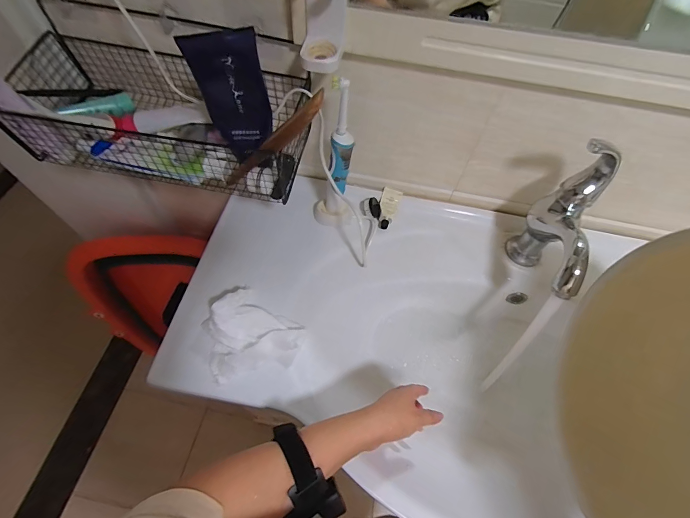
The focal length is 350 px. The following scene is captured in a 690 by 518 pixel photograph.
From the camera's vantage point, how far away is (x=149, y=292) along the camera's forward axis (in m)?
0.963

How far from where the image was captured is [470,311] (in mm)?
592

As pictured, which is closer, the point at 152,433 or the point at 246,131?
the point at 246,131

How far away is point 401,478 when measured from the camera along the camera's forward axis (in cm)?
42.9

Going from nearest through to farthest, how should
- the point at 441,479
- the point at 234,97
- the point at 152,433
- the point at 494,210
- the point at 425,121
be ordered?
1. the point at 234,97
2. the point at 441,479
3. the point at 425,121
4. the point at 494,210
5. the point at 152,433

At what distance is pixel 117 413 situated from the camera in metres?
1.168

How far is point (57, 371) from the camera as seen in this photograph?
117.5 centimetres

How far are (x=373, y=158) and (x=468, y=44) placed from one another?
0.735 feet

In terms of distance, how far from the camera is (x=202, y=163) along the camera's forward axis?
0.430 m

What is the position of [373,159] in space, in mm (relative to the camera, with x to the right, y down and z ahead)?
(47, -164, 575)

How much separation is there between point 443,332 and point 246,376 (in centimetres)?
32.5

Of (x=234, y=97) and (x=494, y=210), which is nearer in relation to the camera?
(x=234, y=97)

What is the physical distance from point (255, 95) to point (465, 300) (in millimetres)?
444

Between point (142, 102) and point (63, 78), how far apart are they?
99mm

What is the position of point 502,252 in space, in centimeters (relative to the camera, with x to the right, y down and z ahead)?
(25.8, -1.1, 57.3)

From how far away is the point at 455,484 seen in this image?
17.85 inches

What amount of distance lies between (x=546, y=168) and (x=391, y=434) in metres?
0.431

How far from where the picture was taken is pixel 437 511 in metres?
0.414

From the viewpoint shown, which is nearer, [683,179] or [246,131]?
[246,131]

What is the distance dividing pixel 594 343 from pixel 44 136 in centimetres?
74.7

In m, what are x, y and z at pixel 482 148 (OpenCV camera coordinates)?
(0.201, -0.162, 0.509)

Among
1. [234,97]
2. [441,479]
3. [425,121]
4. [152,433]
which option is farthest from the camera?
[152,433]

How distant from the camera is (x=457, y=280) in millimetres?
591
